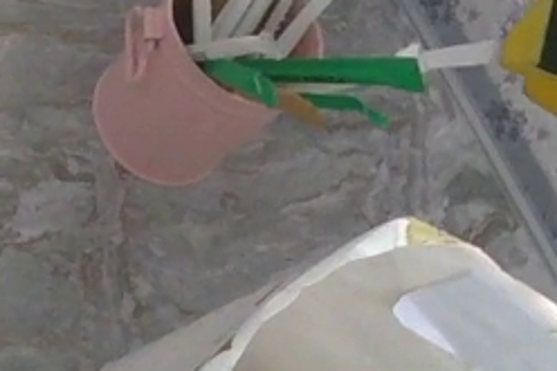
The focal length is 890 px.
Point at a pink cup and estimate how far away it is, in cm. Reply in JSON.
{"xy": [165, 122], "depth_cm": 49.1}
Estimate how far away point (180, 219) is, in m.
0.542
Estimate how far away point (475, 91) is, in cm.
70.1
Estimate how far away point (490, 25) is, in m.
0.736
